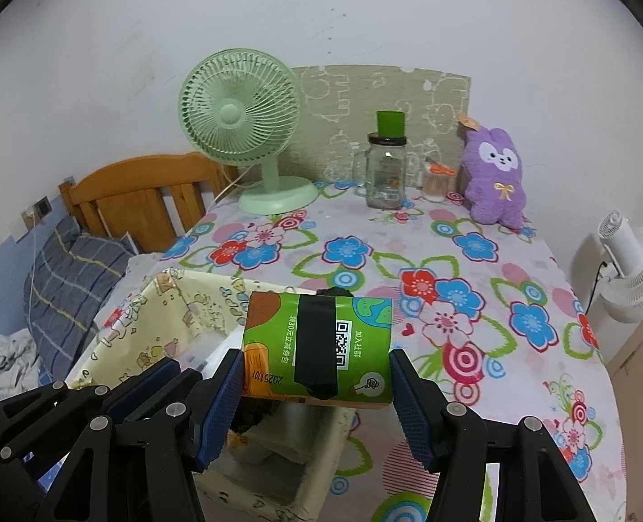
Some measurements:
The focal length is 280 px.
Guess how far pixel (179, 410) is from the lens. Answer in mm. A rough figure will do.
69 mm
am i right that pixel (245, 216) is further from camera than the wooden headboard at (138, 196)
No
Given pixel (133, 92) and the desk at (520, 372), return the one closer to the camera.
The desk at (520, 372)
What is the distance between the pale green fan at (239, 116) and the desk at (520, 372), measured point to point (mm)? A rough figure will do.
514 mm
What's farther from the viewpoint: pixel (195, 351) or the pale green fan at (239, 116)?
The pale green fan at (239, 116)
Which object has the greater depth, pixel (140, 390) or pixel (493, 417)?
Pixel (493, 417)
Can you estimate how far the wooden headboard at (138, 196) is from pixel (195, 351) (mm)? A rough figure will do.
770 mm
Calculate the distance from pixel (140, 390) to pixel (493, 417). Answer in mm. A rough figure will do.
280 mm
